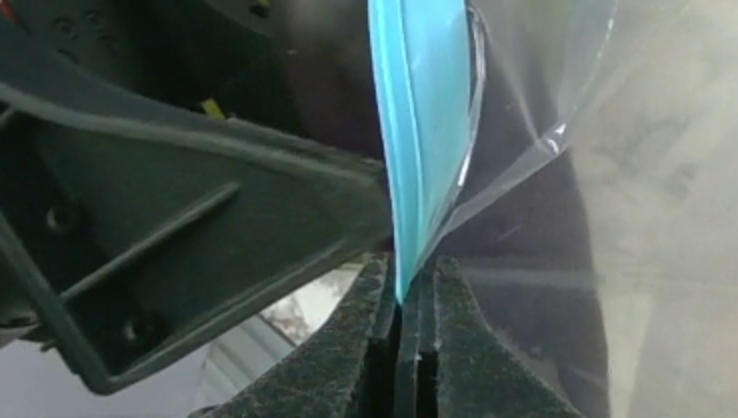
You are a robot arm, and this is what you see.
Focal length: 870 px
Does point x=327, y=337 or point x=11, y=389 sit farther from the camera?
[A] point x=11, y=389 [B] point x=327, y=337
-> [A]
Does point x=699, y=329 or point x=107, y=175 sit farther from the camera?
[A] point x=699, y=329 [B] point x=107, y=175
-> [A]
Does point x=125, y=33 or point x=193, y=263 sit farther from the camera?
[A] point x=193, y=263 [B] point x=125, y=33
-> [B]
For this image, determine the depth of point x=243, y=383.
[A] 740 millimetres [B] 3302 millimetres [C] 1563 millimetres [D] 350 millimetres
-> [A]
Taking depth into account, what's the distance between point x=107, y=175 and point x=193, y=263?
[A] 46 millimetres [B] 27 millimetres
-> [B]
What's the length of the vector from point x=125, y=33 to point x=699, y=329?
[A] 177 millimetres [B] 266 millimetres
-> [B]
